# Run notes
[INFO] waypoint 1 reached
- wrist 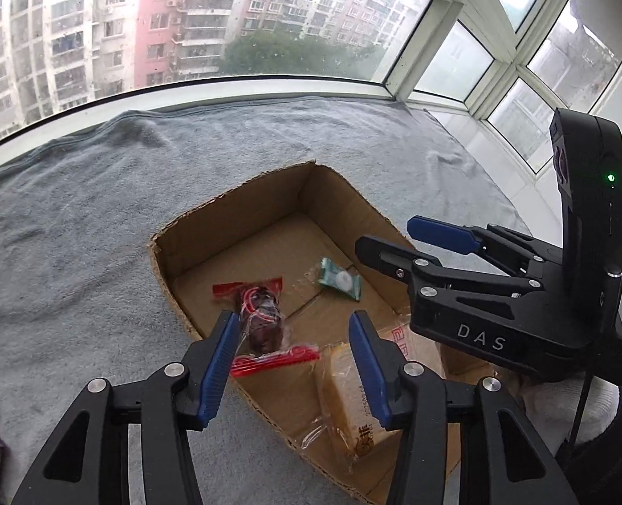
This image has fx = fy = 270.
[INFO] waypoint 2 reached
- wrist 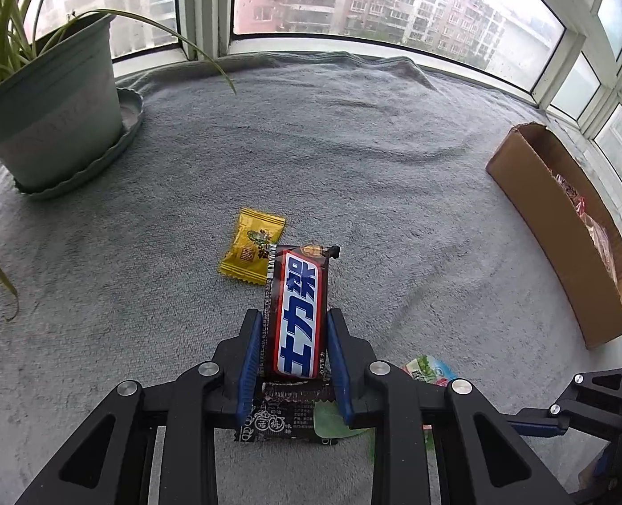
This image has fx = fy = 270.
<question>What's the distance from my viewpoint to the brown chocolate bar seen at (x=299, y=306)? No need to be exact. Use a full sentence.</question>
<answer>The brown chocolate bar seen at (x=299, y=306) has a depth from the camera of 11 centimetres.</answer>
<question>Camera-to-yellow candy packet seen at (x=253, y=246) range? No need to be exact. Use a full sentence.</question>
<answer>The camera sees the yellow candy packet seen at (x=253, y=246) at a depth of 15 centimetres.</answer>
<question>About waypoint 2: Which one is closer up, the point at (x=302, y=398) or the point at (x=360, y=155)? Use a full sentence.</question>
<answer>Comparing the point at (x=302, y=398) with the point at (x=360, y=155), the nearer to the camera is the point at (x=302, y=398).</answer>
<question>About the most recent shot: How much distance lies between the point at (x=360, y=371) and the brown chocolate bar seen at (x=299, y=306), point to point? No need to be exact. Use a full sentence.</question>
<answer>The direct distance between the point at (x=360, y=371) and the brown chocolate bar seen at (x=299, y=306) works out to 4 centimetres.</answer>
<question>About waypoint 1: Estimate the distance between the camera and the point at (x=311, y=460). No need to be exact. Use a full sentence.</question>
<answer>The point at (x=311, y=460) is at a depth of 12 centimetres.</answer>
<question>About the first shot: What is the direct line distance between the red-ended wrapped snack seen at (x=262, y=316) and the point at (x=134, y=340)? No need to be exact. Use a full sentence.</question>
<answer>distance from the red-ended wrapped snack seen at (x=262, y=316) to the point at (x=134, y=340) is roughly 10 centimetres</answer>
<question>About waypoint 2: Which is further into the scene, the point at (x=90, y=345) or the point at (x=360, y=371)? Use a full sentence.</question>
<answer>When the point at (x=90, y=345) and the point at (x=360, y=371) are compared by camera distance, the farther is the point at (x=90, y=345).</answer>
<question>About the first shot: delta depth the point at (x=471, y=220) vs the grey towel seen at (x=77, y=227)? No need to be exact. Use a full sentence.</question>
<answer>The front-to-back separation from the grey towel seen at (x=77, y=227) back to the point at (x=471, y=220) is 24 centimetres.</answer>
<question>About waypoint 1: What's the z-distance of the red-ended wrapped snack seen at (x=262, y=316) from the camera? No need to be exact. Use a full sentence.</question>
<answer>Along the camera's viewing axis, the red-ended wrapped snack seen at (x=262, y=316) is 17 centimetres out.</answer>
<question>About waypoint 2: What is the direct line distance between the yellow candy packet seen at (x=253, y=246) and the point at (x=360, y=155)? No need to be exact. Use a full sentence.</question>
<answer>The actual distance between the yellow candy packet seen at (x=253, y=246) and the point at (x=360, y=155) is close to 13 centimetres.</answer>
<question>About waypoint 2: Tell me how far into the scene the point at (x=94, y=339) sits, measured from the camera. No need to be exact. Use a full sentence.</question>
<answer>Measured from the camera, the point at (x=94, y=339) is 11 centimetres away.</answer>
